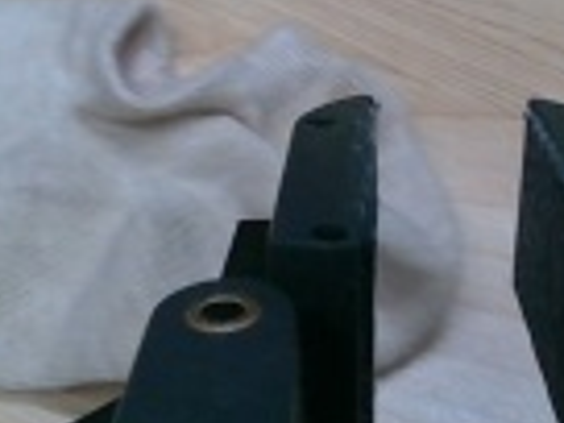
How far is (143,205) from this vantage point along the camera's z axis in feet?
0.545

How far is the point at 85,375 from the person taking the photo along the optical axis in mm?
148

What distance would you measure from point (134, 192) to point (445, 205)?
0.186 ft

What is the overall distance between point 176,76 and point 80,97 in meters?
0.019

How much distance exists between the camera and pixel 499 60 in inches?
7.26

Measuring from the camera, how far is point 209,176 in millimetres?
169

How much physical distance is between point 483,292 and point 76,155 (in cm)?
7.9

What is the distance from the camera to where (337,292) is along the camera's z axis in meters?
0.076

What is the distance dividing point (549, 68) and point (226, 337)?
0.442 ft

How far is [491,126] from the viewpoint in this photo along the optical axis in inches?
6.88

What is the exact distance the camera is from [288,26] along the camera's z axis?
0.191 metres

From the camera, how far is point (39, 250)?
6.37 inches

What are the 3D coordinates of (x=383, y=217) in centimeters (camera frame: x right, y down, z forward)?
(1.9, 0.1, 16.0)

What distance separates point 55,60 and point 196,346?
130 mm

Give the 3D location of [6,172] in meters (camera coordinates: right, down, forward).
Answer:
(-0.050, -0.008, 0.171)

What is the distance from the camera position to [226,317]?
7.4cm

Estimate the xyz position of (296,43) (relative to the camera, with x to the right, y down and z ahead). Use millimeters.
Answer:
(3, -35, 187)
